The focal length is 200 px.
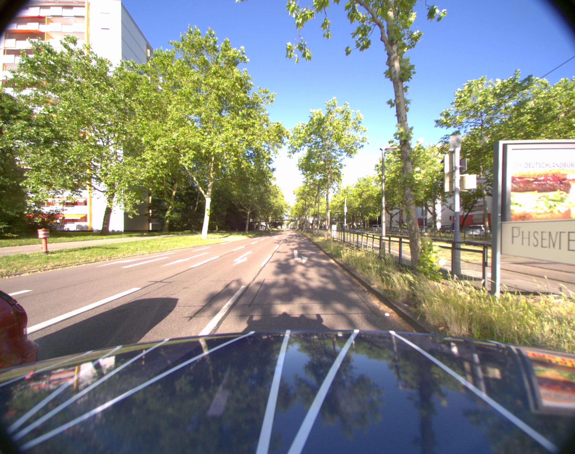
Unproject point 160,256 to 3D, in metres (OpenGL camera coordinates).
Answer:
(-8.28, -1.73, -13.01)

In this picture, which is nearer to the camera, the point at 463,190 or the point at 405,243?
the point at 463,190

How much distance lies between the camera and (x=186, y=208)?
37.5 meters

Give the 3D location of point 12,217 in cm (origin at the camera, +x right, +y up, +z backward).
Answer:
(-1871, 82, -1369)

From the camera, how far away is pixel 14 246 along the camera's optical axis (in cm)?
1238

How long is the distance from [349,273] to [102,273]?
971cm

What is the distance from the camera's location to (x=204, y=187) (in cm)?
3260

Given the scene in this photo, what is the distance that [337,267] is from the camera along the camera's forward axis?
7942 mm

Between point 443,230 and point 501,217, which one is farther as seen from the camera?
point 443,230

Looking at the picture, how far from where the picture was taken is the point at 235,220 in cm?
5473

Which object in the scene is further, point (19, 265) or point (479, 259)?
point (19, 265)

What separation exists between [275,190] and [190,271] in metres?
36.1

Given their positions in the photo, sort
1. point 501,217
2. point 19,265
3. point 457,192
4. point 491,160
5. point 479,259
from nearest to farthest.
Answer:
point 501,217 < point 479,259 < point 457,192 < point 19,265 < point 491,160

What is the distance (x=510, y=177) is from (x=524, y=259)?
1.32 metres

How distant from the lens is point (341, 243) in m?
14.0

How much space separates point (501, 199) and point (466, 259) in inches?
48.1

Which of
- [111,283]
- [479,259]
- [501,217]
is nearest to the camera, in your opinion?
[501,217]

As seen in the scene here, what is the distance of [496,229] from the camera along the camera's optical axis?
326cm

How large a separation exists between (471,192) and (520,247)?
2.77 m

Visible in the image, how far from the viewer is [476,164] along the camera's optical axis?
63.5 ft

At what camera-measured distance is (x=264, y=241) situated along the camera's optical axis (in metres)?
25.2

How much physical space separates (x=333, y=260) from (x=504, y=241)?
5.95 metres

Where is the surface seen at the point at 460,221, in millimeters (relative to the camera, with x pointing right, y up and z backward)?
(4644, 207, -5461)
